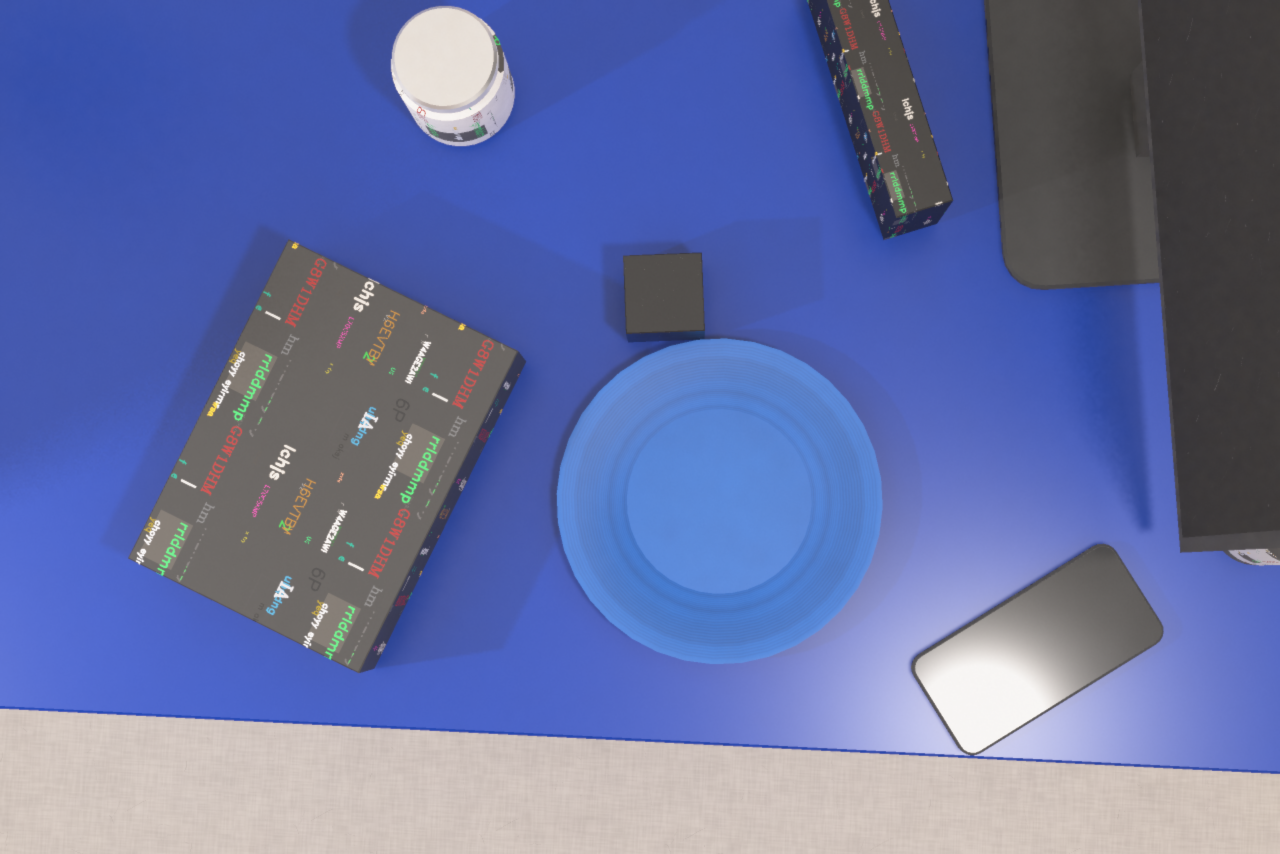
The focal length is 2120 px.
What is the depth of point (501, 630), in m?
1.384
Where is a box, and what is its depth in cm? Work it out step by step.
Pixel: (328, 458)
Edge pixels: (248, 618), (407, 297)
Apparent span = √((407 − 248)² + (618 − 297)²) = 358 px
Real span ≈ 22.5 cm
Depth = focal length × real span ÷ apparent span = 2120 × 22.5 ÷ 358 = 133.2 cm
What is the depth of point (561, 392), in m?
1.394
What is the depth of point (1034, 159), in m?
1.388
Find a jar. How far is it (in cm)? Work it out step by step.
Pixel: (452, 75)
Edge pixels: (406, 103), (500, 47)
Apparent span = √((500 − 406)² + (103 − 47)²) = 109 px
Real span ≈ 6.8 cm
Depth = focal length × real span ÷ apparent span = 2120 × 6.8 ÷ 109 = 132.3 cm
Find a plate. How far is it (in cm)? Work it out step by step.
Pixel: (719, 501)
Edge pixels: (574, 428), (864, 573)
Apparent span = √((864 − 574)² + (573 − 428)²) = 324 px
Real span ≈ 21.0 cm
Depth = focal length × real span ÷ apparent span = 2120 × 21.0 ÷ 324 = 137.4 cm
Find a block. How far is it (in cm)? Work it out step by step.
Pixel: (664, 297)
Edge pixels: (662, 254), (665, 340)
Apparent span = √((665 − 662)² + (340 − 254)²) = 86 px
Real span ≈ 5.5 cm
Depth = focal length × real span ÷ apparent span = 2120 × 5.5 ÷ 86 = 135.6 cm
